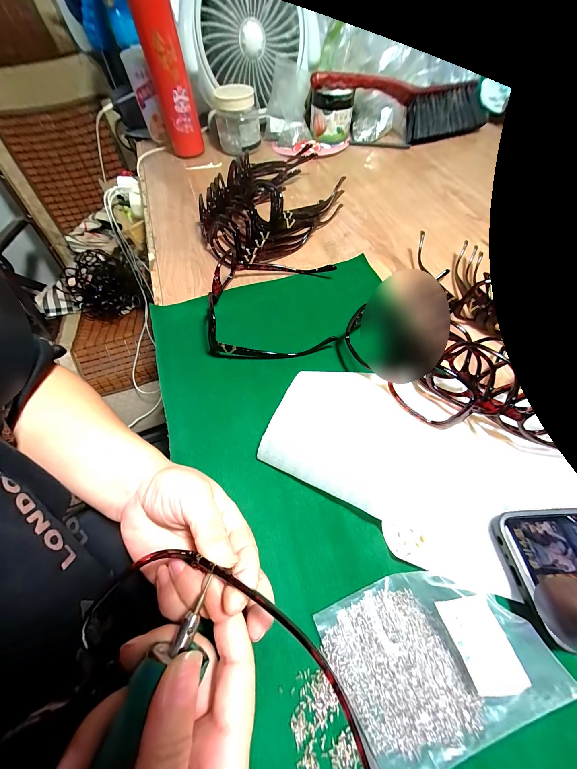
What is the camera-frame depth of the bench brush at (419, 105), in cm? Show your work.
Opposite edges: (311, 103), (488, 115)
True span parallel to the image plane: about 37.5 cm
Span in pixels = sqrt((488 - 311)^2 + (115 - 103)^2) = 177 px
Focal length: about 260 px
Depth = focal length * true span / span in pixels = 260 * 37.5 / 177 = 55.1 cm
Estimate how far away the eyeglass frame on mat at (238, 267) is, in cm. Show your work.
Opposite edges: (207, 337), (339, 338)
True span parallel to the image plane: about 15.9 cm
Span in pixels = sqrt((339 - 207)^2 + (338 - 337)^2) = 132 px
Depth = focal length * true span / span in pixels = 260 * 15.9 / 132 = 31.3 cm
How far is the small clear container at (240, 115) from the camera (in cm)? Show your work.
Opposite edges: (227, 84), (240, 154)
True span parallel to the image plane: about 15.0 cm
Span in pixels = sqrt((240 - 227)^2 + (154 - 84)^2) = 71 px
Depth = focal length * true span / span in pixels = 260 * 15.0 / 71 = 54.9 cm
